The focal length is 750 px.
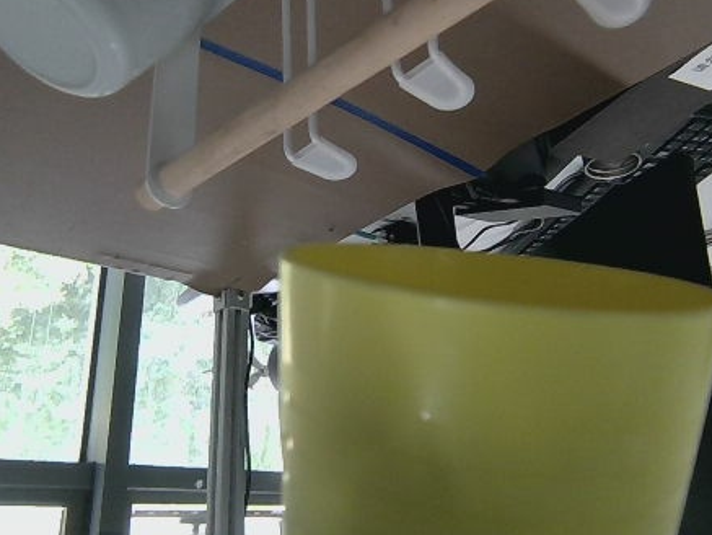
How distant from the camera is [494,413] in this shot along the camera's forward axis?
101 mm

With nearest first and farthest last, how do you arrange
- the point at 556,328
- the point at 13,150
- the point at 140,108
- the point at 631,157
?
1. the point at 556,328
2. the point at 140,108
3. the point at 13,150
4. the point at 631,157

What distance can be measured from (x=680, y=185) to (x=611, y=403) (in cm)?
50.4

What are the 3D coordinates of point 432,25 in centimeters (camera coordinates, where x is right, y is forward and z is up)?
(2.1, 20.7, 6.8)

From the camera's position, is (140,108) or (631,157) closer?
(140,108)

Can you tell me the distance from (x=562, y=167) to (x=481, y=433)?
0.787 meters

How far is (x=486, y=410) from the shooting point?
0.102 metres

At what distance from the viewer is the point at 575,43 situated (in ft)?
1.602

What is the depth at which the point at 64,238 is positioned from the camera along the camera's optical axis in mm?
753

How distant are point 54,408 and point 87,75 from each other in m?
2.124

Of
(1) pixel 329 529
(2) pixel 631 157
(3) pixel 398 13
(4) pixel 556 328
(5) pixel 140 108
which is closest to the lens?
(4) pixel 556 328

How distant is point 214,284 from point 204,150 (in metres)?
0.619

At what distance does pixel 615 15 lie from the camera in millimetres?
227

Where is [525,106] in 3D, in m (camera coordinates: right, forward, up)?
(0.127, 0.556, 0.121)

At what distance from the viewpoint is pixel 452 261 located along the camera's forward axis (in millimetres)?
179

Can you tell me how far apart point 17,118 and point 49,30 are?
36.9 cm

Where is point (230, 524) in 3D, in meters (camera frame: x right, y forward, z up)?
(-0.129, 0.802, -0.264)

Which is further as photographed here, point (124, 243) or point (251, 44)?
point (124, 243)

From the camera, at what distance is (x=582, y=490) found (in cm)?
10.6

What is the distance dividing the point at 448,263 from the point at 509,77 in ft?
1.242

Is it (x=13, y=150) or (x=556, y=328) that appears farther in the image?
(x=13, y=150)

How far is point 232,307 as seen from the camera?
0.883 metres

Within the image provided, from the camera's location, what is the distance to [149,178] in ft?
0.955
